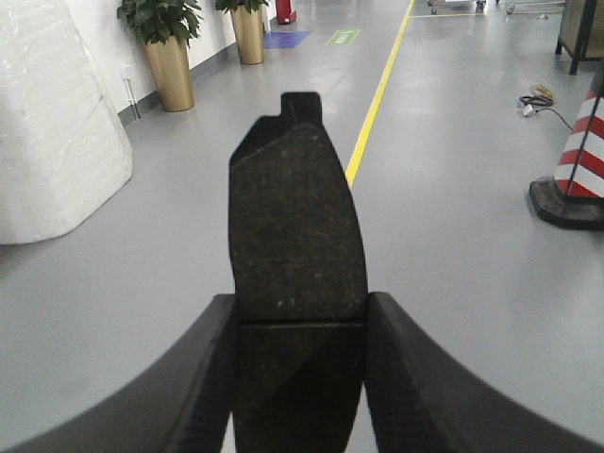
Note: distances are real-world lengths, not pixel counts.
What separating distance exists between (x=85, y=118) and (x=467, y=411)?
8.026 ft

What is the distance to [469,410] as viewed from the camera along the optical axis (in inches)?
2.92

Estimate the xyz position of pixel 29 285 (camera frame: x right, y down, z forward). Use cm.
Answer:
(-105.8, 29.0, 183.3)

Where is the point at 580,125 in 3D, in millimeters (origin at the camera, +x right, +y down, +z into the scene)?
(1102, -340, 1849)

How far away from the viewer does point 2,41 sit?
5.805 feet

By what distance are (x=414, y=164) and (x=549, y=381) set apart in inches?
54.96

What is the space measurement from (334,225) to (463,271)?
1.69 m

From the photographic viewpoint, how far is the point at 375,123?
3.03 meters

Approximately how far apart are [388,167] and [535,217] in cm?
77.5

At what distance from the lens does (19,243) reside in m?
2.12

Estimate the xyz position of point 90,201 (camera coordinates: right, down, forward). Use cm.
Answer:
(-102.3, -4.7, 227.5)

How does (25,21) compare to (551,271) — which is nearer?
(551,271)

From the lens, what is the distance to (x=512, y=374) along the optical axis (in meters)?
1.32

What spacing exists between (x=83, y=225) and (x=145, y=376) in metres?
2.34

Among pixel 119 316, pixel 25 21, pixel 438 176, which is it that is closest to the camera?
pixel 119 316

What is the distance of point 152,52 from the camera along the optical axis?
129.88 inches

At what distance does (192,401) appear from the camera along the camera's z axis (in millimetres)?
77

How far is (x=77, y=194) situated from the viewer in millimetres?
2191

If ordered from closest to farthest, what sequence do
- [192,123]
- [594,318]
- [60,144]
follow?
[594,318]
[60,144]
[192,123]

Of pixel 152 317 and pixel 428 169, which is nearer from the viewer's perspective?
pixel 152 317

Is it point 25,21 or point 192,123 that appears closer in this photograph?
point 25,21

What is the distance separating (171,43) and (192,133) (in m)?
0.71

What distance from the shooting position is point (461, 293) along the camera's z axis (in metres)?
1.61
